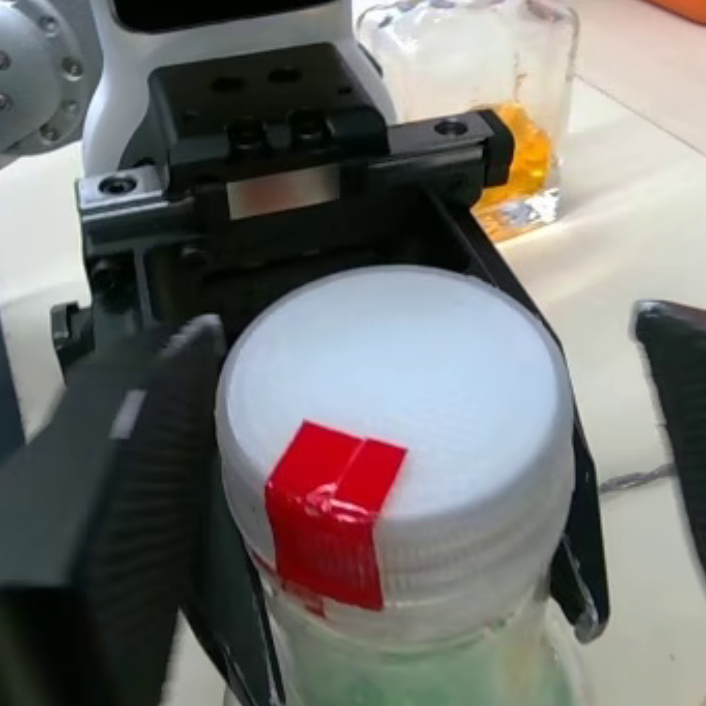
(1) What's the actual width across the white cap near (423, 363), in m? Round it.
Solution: Roughly 0.04 m
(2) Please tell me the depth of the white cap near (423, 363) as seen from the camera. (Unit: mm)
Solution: Roughly 89 mm
